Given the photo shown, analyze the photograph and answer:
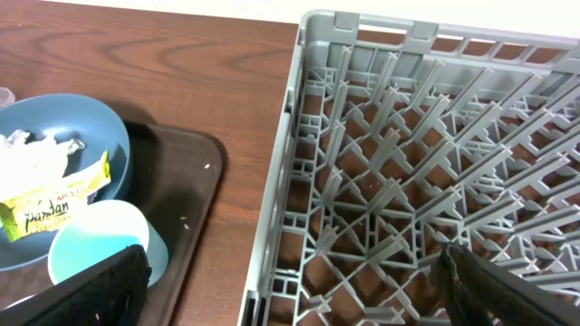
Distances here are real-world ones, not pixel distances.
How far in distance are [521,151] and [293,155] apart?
0.954 feet

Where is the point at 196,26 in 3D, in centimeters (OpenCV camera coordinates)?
(-15.2, -22.5, 48.8)

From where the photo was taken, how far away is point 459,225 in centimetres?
31.8

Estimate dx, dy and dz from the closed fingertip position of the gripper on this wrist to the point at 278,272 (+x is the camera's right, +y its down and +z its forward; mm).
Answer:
(-8, 76, 200)

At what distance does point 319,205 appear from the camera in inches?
12.99

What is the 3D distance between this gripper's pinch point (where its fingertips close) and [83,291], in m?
0.054

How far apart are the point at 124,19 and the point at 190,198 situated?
360mm

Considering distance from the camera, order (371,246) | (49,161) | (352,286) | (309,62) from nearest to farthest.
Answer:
(352,286)
(371,246)
(49,161)
(309,62)

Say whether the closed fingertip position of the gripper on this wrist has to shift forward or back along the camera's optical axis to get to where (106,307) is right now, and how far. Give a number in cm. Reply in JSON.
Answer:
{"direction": "back", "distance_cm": 1.9}

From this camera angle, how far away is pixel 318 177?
351 millimetres

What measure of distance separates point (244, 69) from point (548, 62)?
404 mm

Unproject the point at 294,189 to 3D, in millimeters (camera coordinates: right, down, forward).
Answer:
(8, 33, 347)

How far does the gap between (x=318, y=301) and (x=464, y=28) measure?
0.348 meters

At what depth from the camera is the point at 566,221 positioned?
0.265m

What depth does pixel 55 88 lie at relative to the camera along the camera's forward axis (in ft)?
1.378

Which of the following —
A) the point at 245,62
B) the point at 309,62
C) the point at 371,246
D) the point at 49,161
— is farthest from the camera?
the point at 245,62

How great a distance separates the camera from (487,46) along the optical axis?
0.400 m

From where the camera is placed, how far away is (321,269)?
12.12 inches

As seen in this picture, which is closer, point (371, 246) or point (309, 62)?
point (371, 246)

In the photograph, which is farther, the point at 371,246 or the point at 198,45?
the point at 198,45

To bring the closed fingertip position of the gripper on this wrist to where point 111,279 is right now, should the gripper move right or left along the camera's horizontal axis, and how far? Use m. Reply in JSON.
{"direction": "left", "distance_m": 0.046}

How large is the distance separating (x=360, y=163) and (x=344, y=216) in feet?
0.240

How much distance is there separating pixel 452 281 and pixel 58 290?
0.323ft

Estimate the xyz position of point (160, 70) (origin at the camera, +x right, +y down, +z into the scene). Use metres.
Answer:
(-0.190, -0.138, 0.441)

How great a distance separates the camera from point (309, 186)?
0.347 m

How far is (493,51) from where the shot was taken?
365 millimetres

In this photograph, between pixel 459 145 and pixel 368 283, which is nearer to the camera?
pixel 368 283
